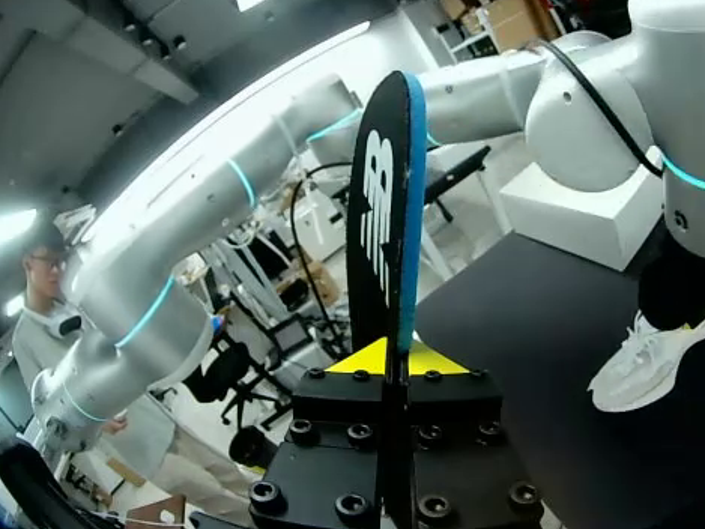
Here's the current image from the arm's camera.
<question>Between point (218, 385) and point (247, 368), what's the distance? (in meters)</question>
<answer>approx. 0.28 metres</answer>
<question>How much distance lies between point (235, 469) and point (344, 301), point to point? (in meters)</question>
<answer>approx. 1.76 metres</answer>
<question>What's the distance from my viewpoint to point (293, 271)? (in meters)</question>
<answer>approx. 4.16 metres</answer>
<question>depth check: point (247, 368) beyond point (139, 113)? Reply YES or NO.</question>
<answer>NO</answer>
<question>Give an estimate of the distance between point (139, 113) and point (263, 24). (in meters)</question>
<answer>approx. 2.36 metres</answer>
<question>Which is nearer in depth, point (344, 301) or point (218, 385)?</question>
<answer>point (218, 385)</answer>
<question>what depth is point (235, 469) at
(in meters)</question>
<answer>approx. 1.22 metres</answer>
